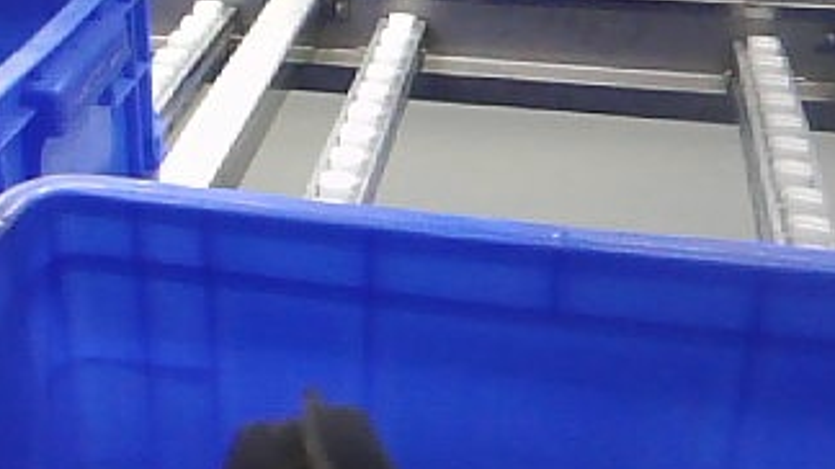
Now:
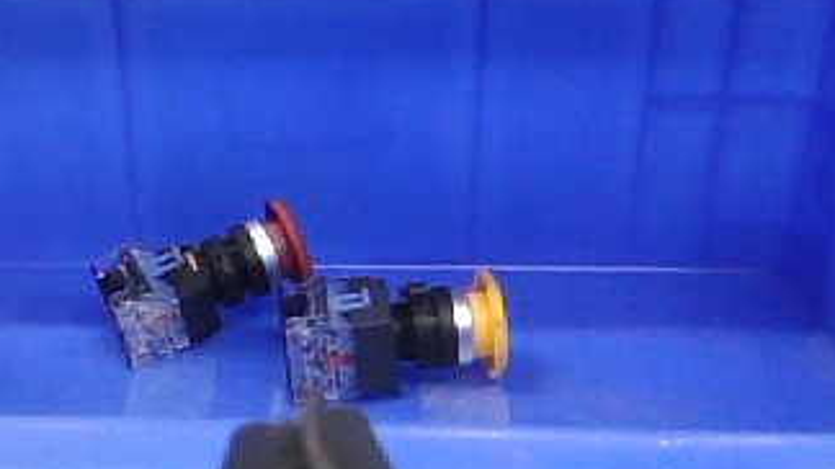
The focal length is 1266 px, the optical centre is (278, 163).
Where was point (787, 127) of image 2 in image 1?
out of view
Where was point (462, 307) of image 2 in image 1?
out of view
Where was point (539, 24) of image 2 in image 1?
[807, 384]
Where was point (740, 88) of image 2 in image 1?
out of view
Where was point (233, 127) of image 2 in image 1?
[473, 433]
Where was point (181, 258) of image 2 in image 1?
out of view
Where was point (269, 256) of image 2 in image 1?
out of view
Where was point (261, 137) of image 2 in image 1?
[500, 446]
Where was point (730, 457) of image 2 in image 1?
out of view
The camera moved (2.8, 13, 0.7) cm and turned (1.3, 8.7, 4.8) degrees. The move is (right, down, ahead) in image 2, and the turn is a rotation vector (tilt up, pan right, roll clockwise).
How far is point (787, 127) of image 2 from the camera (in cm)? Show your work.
Match in image 1: out of view, so can't triangulate
Depth by eye ≈ 49.3 cm
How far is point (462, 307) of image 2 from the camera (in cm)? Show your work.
Match in image 1: out of view, so can't triangulate
Depth by eye ≈ 45.6 cm
